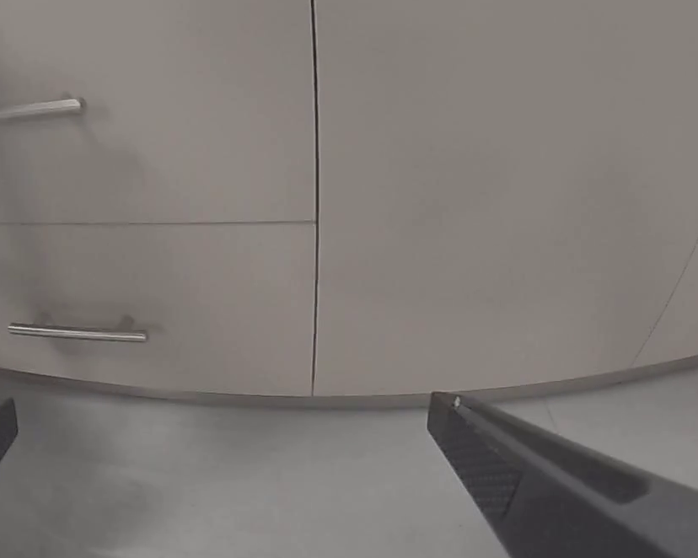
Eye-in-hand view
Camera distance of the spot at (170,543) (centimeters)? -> 42.9
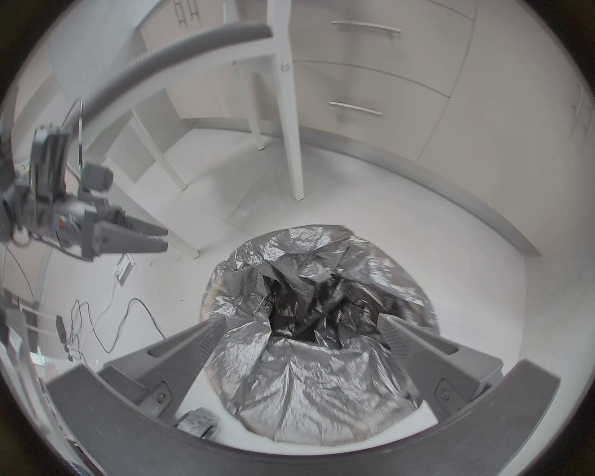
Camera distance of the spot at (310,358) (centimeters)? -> 14.0
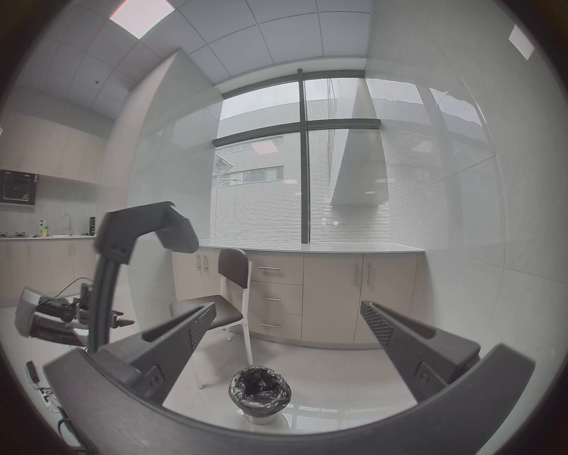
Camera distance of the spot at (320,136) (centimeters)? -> 142.3
